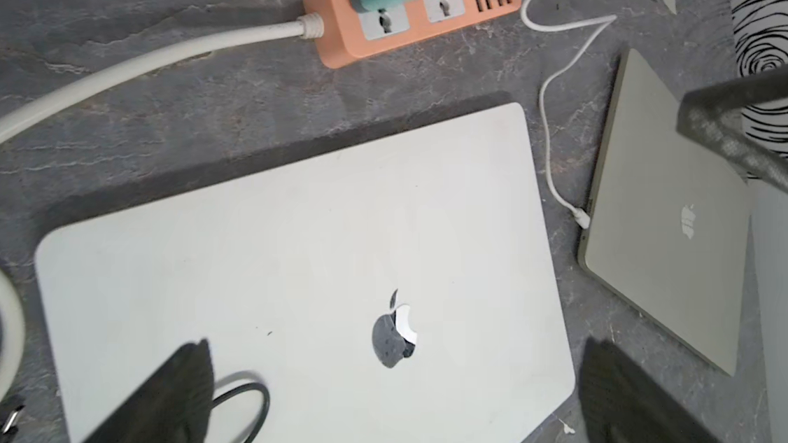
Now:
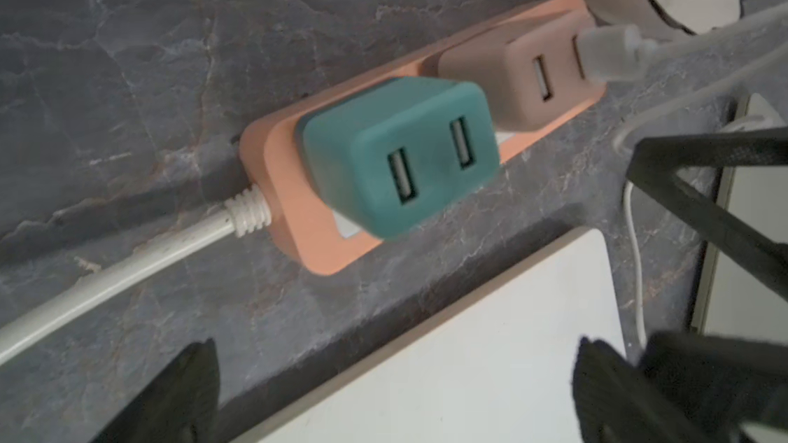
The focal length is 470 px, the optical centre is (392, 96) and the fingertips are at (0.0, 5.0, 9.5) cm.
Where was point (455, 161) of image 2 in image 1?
out of view
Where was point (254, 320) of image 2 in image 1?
[306, 100]
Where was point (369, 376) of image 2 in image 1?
[375, 143]
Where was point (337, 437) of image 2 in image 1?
[355, 173]
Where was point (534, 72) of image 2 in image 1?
out of view
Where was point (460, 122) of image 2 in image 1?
out of view
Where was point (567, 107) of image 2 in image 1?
out of view
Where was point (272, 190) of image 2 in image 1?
[329, 7]
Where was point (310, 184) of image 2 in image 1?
[351, 1]
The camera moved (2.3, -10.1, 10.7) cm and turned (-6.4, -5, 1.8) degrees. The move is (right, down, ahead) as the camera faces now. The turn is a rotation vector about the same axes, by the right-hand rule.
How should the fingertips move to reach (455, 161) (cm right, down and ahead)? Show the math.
Match in image 1: out of view, so can't triangulate
Depth by eye: about 11.5 cm
Right of the camera = (x - centre x) * depth / focal length = (455 - 392) * 11.5 / 470 = 1.5 cm
Down from the camera = (y - centre y) * depth / focal length = (161 - 96) * 11.5 / 470 = 1.6 cm
Offset = (right, down, depth) - fingertips = (1.5, 1.6, 11.5) - (0.0, 5.0, 9.5) = (1.5, -3.4, 2.0) cm
Between the fingers? no
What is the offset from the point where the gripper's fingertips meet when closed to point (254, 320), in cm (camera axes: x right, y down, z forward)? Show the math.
Match in image 1: (306, 100)
Lens distortion: small
With the camera's turn undone = (306, 100) rotated by (6.4, 5, -1.8) degrees = (347, 50)
Parallax in y = 50 - 320 = -270 px
Pixels from centre = 50 - 96 = -46 px
Depth = (focal length * move down - pixels from centre * move ahead) / parallax = (470 * (-10.1) - (-46) * 10.7) / (-270) = (-4747 - (-492.2)) / (-270) = -4254.8 / (-270) = 15.8 cm
Right of the camera: about -4.7 cm
Down from the camera: about 7.1 cm
Offset = (right, down, depth) - fingertips = (-4.7, 7.1, 15.8) - (0.0, 5.0, 9.5) = (-4.7, 2.1, 6.3) cm
Between the fingers? no
